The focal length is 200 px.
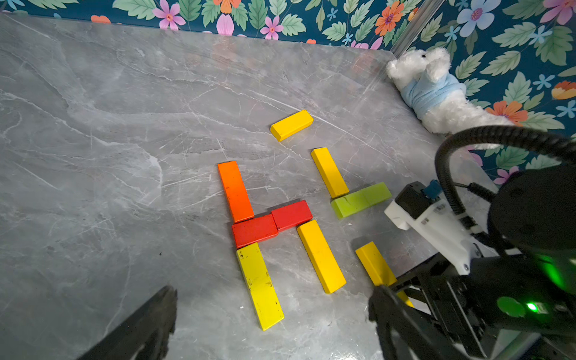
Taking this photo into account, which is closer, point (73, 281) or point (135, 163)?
point (73, 281)

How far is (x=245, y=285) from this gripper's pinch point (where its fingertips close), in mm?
179

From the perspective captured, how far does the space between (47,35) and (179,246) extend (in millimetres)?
422

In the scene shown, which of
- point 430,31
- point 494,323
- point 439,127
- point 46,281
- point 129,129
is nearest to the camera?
point 494,323

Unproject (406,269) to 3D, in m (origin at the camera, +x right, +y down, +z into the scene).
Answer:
(0.209, 0.134, 0.326)

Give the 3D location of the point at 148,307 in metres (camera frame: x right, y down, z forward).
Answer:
(-0.049, 0.045, 0.077)

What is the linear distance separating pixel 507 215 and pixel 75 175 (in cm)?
42.7

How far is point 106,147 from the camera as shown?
0.284 metres

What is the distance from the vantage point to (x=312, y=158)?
0.377 metres

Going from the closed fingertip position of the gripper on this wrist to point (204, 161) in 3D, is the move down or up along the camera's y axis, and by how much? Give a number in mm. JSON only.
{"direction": "up", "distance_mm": 79}

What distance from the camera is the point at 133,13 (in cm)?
41.2

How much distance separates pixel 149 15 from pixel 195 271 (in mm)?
493

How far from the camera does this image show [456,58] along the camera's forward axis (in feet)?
1.876

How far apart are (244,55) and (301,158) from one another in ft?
0.918

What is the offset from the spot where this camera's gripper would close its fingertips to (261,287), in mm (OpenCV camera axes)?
(-21, 71, 149)

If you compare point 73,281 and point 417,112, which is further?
point 417,112

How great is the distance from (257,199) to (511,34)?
0.705 m

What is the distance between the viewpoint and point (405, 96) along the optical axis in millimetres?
536

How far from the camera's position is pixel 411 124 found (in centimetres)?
52.3

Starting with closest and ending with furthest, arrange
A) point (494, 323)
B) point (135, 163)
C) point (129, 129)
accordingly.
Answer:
point (494, 323), point (135, 163), point (129, 129)

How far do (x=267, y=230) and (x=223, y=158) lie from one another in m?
0.132

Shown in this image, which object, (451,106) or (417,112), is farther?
(417,112)

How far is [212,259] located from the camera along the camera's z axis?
256 mm

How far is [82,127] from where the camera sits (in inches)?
11.33

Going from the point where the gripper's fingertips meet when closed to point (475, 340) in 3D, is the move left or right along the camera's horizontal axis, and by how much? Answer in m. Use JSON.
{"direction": "right", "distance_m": 0.166}

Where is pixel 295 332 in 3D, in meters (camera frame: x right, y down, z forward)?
(0.021, 0.173, 0.246)

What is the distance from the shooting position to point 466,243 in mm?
193
